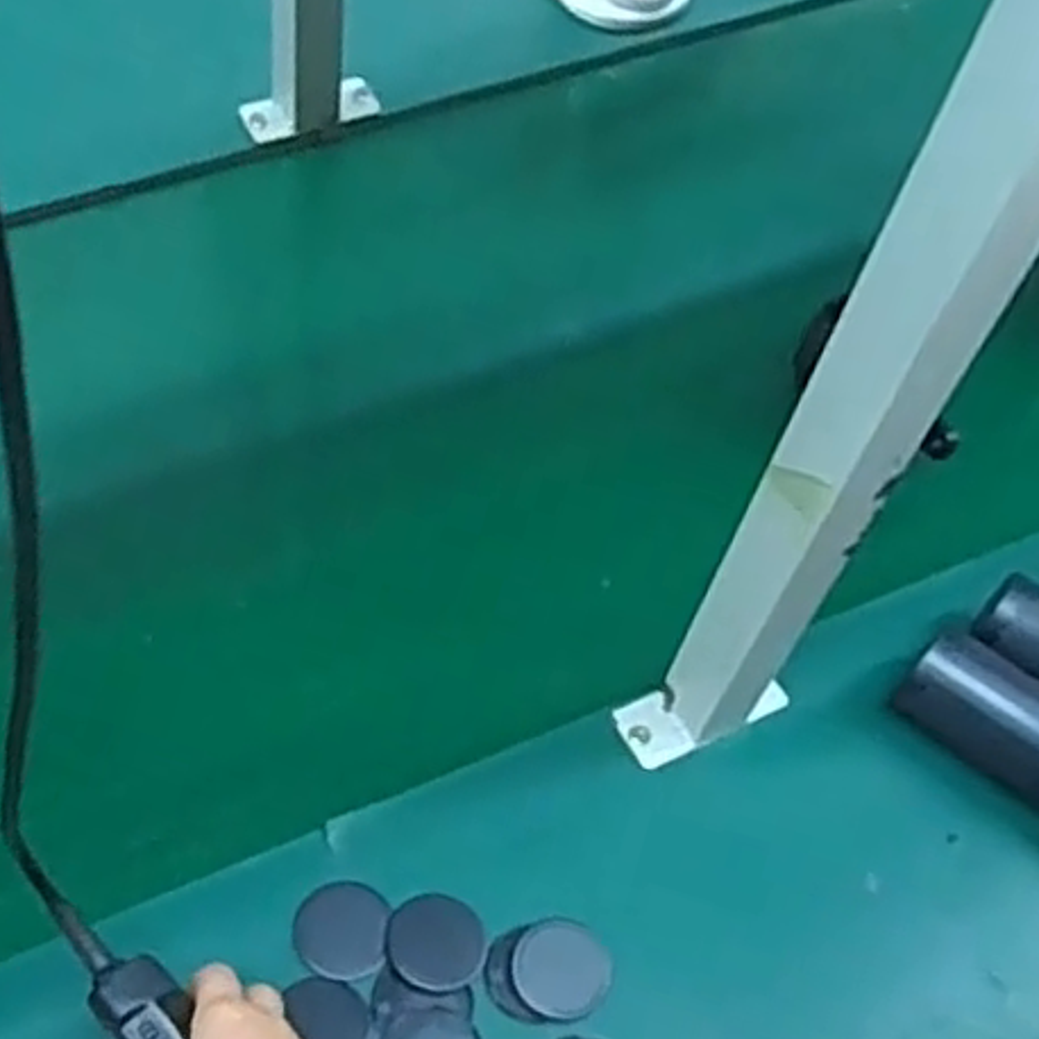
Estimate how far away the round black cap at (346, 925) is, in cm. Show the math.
Endpoints: (343, 880), (343, 983)
Actual size ≈ 5.3 cm
Apparent size = 983 − 880 = 103 px
Focal length ≈ 1370 px
Depth = focal length × actual size / apparent size = 1370 × 5.3 / 103 = 70.5 cm
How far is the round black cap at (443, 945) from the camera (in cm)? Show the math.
Endpoints: (385, 945), (488, 945)
Actual size ≈ 5.3 cm
Apparent size = 488 − 385 = 103 px
Depth = focal length × actual size / apparent size = 1370 × 5.3 / 103 = 70.5 cm
